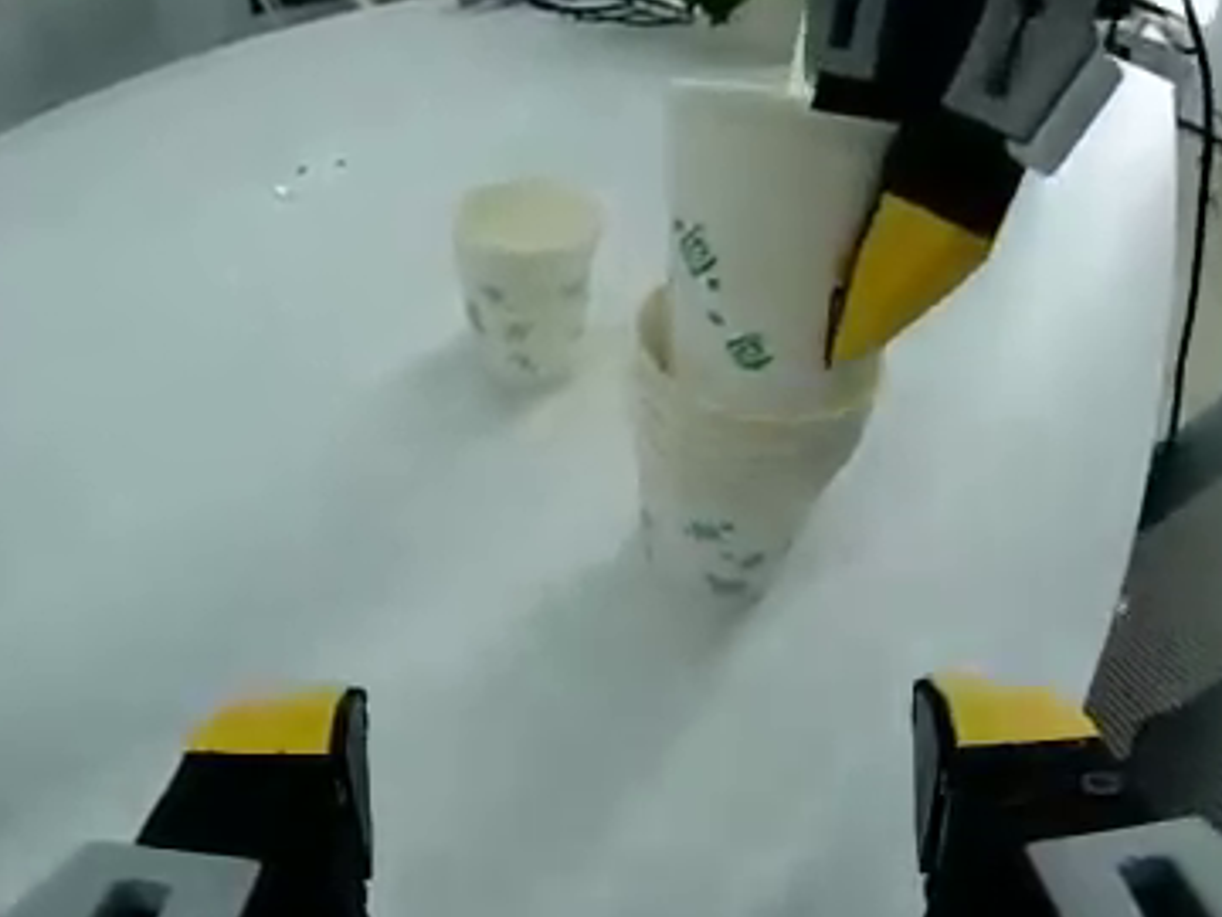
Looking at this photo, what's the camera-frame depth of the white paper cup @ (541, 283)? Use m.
Looks like 0.311 metres.
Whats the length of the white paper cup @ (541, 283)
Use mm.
About 98 millimetres, I think.
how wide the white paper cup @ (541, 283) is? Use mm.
Probably around 56 millimetres.
